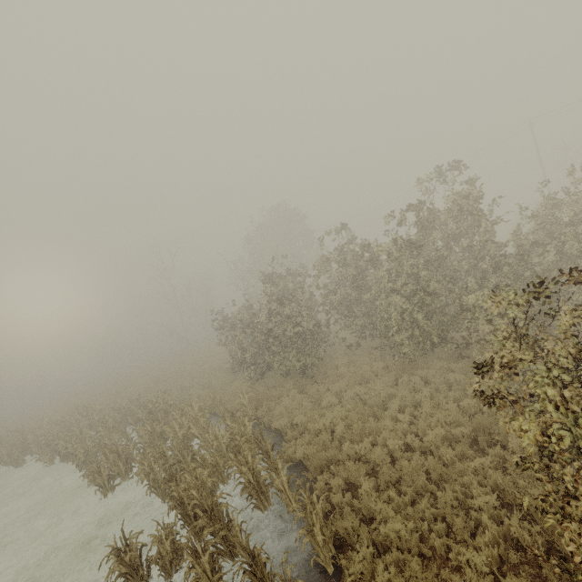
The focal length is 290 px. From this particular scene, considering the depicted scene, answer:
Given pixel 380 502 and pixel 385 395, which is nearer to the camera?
pixel 380 502

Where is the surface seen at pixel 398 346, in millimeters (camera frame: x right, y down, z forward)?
(4452, 2273, 12023)

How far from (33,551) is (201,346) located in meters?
29.4

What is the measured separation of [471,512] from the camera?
18.9ft

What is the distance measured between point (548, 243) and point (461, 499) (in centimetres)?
965

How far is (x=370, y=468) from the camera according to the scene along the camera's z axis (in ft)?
25.9

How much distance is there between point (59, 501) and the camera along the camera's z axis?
13.7 m

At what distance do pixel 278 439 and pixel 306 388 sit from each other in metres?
3.20

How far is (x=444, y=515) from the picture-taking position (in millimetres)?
6020

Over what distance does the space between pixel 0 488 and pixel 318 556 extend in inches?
889

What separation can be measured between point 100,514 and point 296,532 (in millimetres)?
9228

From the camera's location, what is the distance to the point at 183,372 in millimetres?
26359

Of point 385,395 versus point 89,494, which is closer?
point 385,395

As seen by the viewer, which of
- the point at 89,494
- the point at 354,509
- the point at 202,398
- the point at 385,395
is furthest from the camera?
the point at 202,398

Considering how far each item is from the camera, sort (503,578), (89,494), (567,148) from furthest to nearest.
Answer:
1. (567,148)
2. (89,494)
3. (503,578)

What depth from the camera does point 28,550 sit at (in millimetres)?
10984

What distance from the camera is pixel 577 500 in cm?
361

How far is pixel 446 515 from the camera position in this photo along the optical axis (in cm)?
562

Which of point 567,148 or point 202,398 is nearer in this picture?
point 202,398

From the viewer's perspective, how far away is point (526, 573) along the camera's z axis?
473 cm

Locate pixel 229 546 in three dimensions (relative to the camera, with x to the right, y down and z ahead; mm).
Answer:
(-1456, 6072, 6902)

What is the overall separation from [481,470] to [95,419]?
64.4 feet
